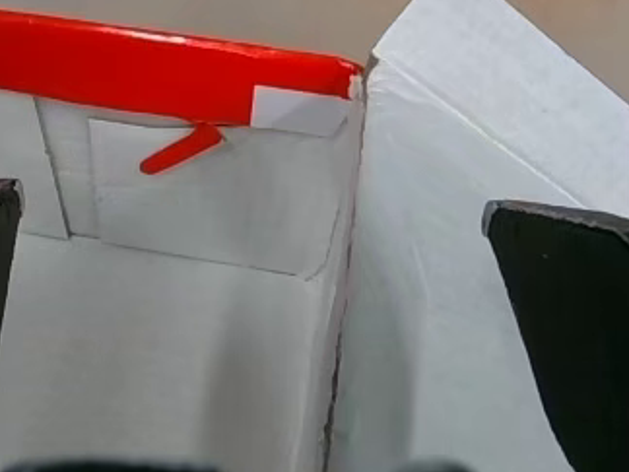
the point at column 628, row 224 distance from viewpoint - 8.6 centimeters
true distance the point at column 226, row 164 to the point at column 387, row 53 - 6.5 centimeters
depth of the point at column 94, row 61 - 17.7 centimeters
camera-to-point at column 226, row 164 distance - 19.8 centimeters
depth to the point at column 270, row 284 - 23.1 centimeters
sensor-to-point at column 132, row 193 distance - 21.4 centimeters
